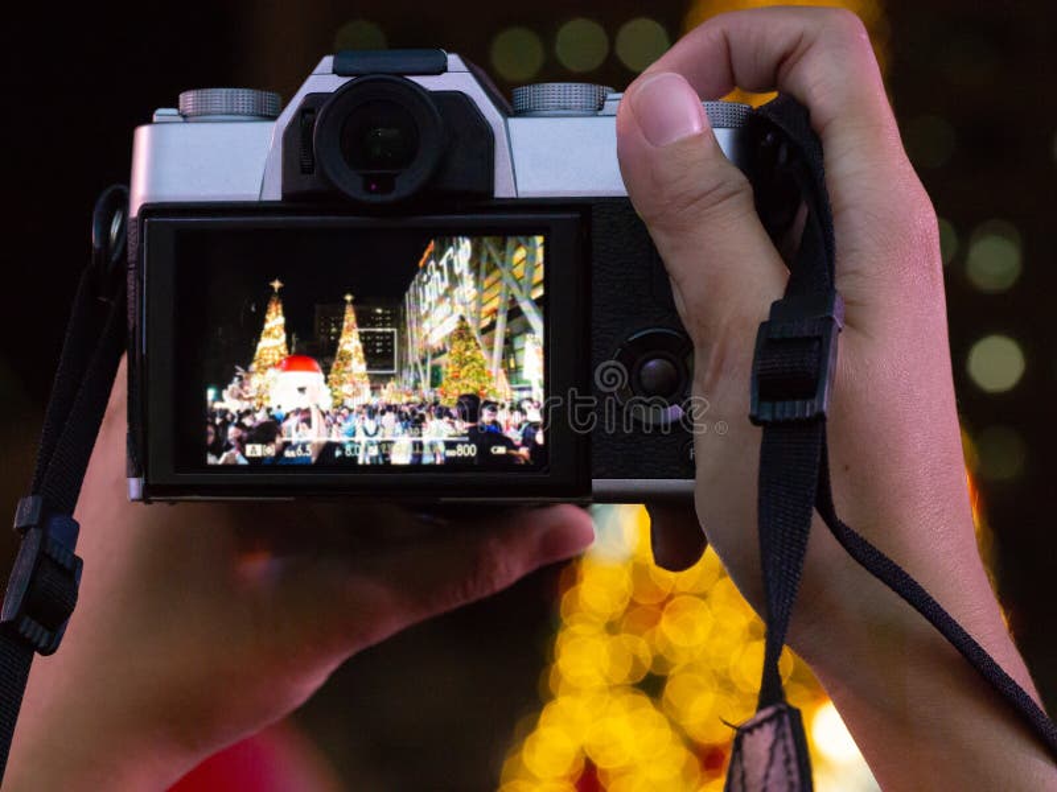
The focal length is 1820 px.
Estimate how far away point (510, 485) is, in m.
0.345
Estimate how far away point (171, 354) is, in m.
0.348
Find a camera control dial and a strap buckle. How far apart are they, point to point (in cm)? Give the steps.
Camera control dial: pixel (230, 103), depth: about 35.2 cm
Strap buckle: pixel (796, 358), depth: about 29.8 cm
Offset across the image: about 11.3 cm
Depth offset = 35.2 - 29.8 = 5.4 cm
Straight-line distance = sqrt(offset across the image^2 + depth offset^2) = sqrt(11.3^2 + 5.4^2) = 12.5 cm
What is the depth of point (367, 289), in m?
0.346
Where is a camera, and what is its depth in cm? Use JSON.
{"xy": [403, 293], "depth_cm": 34.5}
